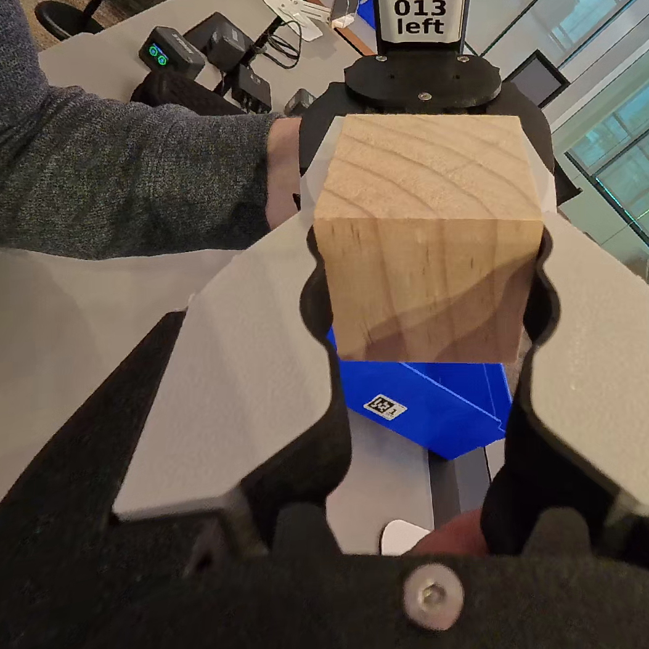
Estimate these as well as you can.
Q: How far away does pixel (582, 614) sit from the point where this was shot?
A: 48mm.
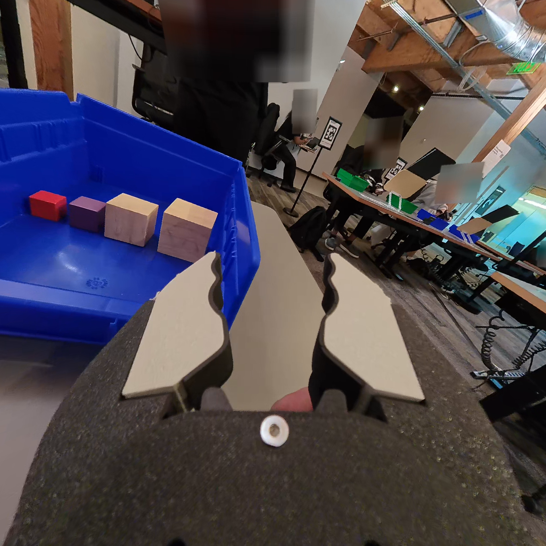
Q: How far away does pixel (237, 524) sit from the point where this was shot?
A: 38mm.
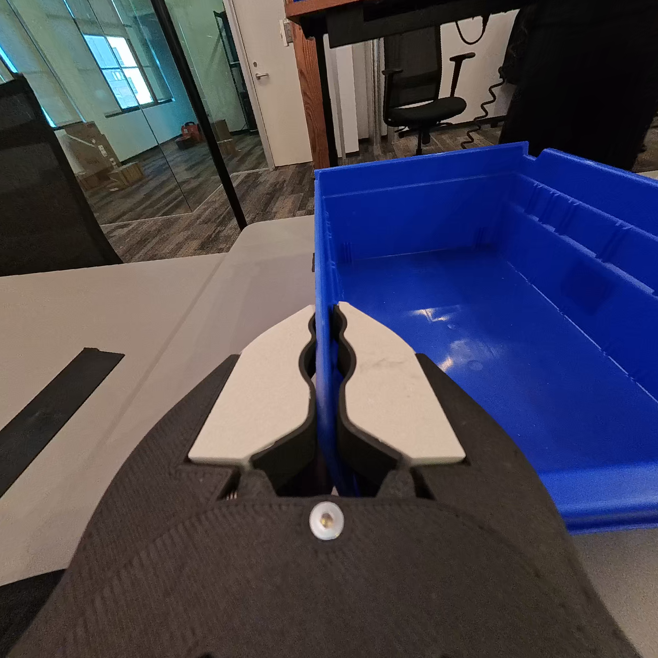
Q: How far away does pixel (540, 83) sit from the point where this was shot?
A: 964mm.
